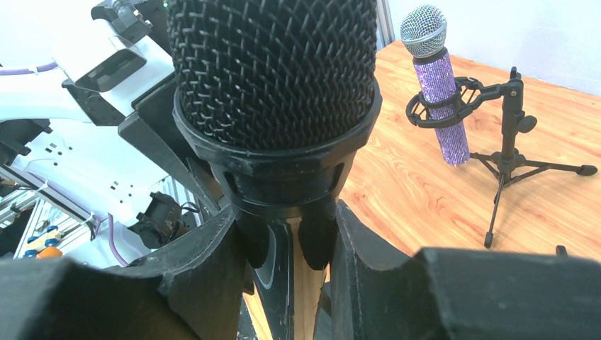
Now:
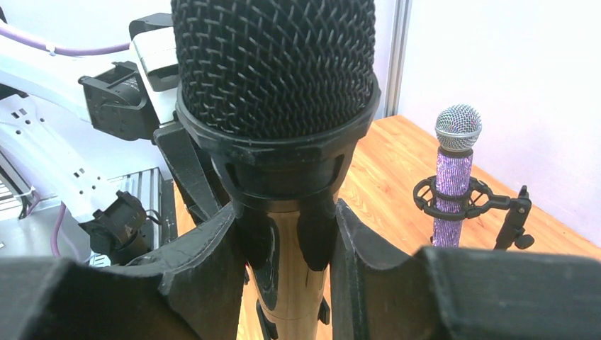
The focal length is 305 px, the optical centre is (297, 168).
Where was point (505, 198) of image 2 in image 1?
[495, 86]
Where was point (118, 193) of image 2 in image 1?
[151, 194]
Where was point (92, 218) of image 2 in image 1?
[137, 221]
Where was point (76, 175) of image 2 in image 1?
[112, 188]
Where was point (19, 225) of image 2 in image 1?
[93, 245]
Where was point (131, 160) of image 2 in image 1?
hidden
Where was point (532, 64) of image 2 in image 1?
out of view
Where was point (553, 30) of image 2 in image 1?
out of view
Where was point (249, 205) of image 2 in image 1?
on the gripper
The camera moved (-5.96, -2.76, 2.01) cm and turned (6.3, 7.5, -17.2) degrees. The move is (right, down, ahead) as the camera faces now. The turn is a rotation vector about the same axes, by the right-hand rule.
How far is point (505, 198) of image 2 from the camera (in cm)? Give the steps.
In image 1: (495, 86)
Lens distortion: small
With the camera's turn undone = (495, 86) rotated by (-6.3, -7.5, 17.2) degrees = (450, 176)
Parallax in x = 450 − 505 = -55 px
Pixels from centre = 450 − 297 = 153 px
Depth = (focal length × move right − pixels from centre × move ahead) ÷ parallax = (305 × (-5.96) − 153 × 2.01) ÷ (-55) = (-1817.8 − 307.53) ÷ (-55) = -2125.33 ÷ (-55) = 38.6 cm
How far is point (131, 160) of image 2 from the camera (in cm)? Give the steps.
In image 1: hidden, so can't triangulate
Depth ≈ 79.3 cm
